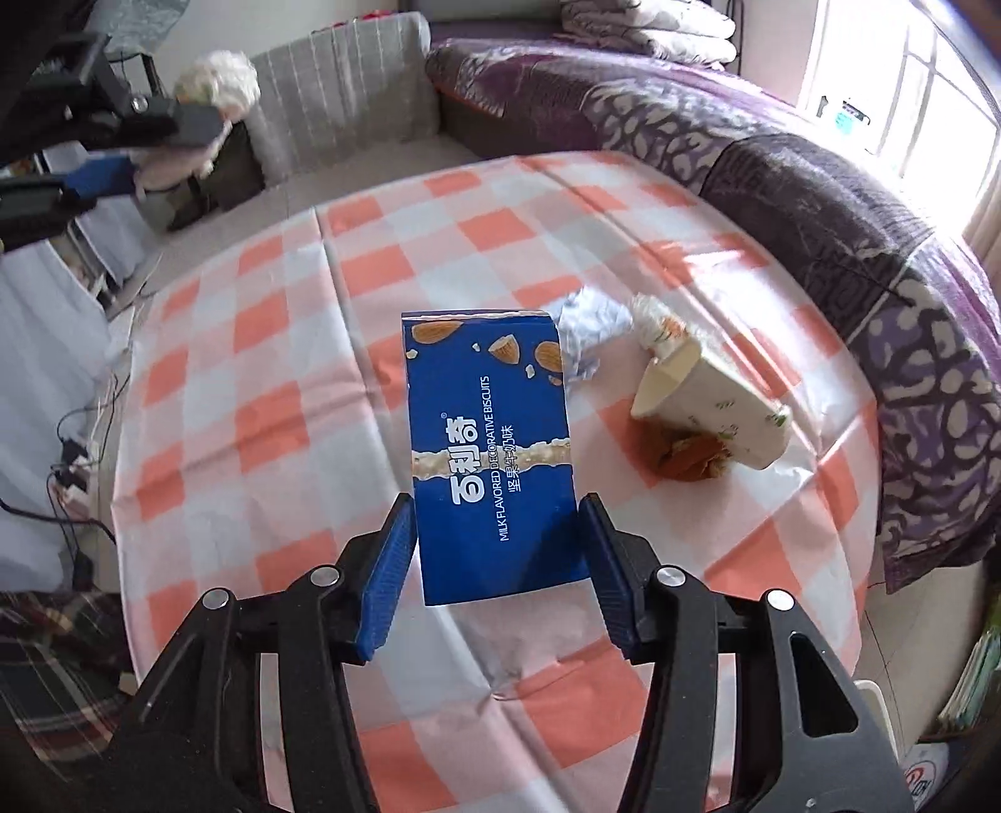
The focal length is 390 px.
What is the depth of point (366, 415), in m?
0.23
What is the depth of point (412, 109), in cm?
100.9
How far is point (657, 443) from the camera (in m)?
0.20
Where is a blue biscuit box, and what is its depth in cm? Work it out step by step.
Location: (495, 501)
Opposite edges: (412, 459), (569, 443)
Size in pixels = sqrt((569 - 412)^2 + (459 - 443)^2) = 158 px
Physical size ≈ 4.9 cm
Depth = focal length * physical size / size in pixels = 390 * 4.9 / 158 = 12.1 cm
